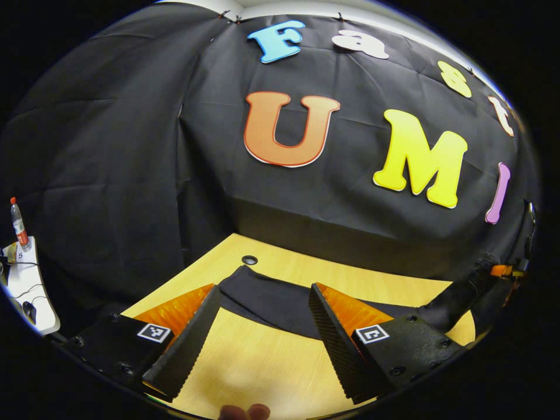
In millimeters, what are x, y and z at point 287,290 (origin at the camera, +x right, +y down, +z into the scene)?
(24, 249, 470)

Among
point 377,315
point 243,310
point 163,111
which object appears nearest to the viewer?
point 377,315

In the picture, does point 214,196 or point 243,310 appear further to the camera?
point 214,196

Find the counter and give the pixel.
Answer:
(260, 368)

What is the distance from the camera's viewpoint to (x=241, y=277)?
493 mm

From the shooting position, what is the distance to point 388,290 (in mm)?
516

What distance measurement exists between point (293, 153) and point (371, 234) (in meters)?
0.396

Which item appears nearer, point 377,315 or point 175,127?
point 377,315

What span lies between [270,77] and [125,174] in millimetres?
668

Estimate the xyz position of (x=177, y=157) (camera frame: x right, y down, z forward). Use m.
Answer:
(-0.409, -0.240, 0.640)

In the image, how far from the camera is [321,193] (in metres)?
0.586

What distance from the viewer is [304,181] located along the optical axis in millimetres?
592

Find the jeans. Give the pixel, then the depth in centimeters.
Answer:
(271, 297), 43.2 centimeters

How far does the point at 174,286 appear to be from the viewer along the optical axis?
400 millimetres

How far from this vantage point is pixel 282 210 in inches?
24.81

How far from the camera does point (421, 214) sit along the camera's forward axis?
49.5 centimetres

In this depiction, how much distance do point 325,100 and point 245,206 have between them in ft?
1.676

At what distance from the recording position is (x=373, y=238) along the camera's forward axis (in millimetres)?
570

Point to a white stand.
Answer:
(29, 286)

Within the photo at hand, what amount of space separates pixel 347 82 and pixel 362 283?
777 mm

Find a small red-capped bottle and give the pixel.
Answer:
[18, 224]
